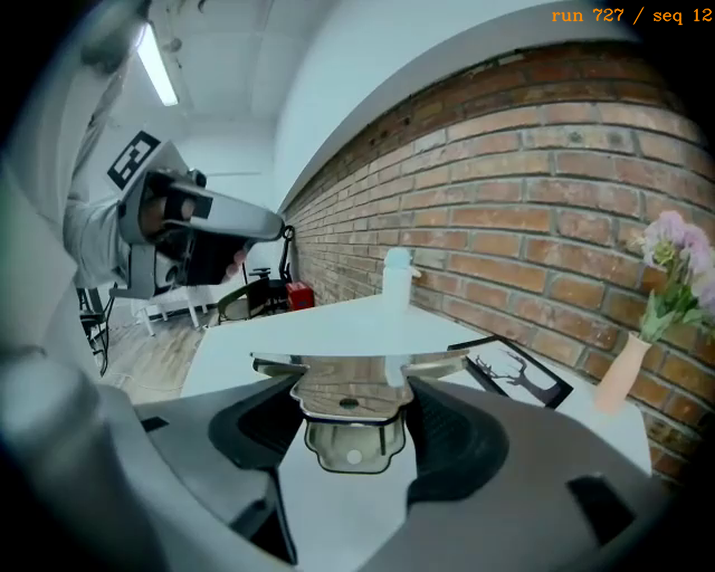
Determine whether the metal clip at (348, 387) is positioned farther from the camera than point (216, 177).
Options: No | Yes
No
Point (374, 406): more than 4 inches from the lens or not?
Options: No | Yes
No
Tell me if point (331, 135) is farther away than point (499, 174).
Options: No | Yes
Yes
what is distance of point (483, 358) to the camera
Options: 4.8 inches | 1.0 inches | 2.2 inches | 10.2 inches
10.2 inches
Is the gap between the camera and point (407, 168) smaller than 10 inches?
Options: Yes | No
No
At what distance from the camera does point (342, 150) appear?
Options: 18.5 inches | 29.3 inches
29.3 inches
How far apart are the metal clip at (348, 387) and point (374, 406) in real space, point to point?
0.7 inches
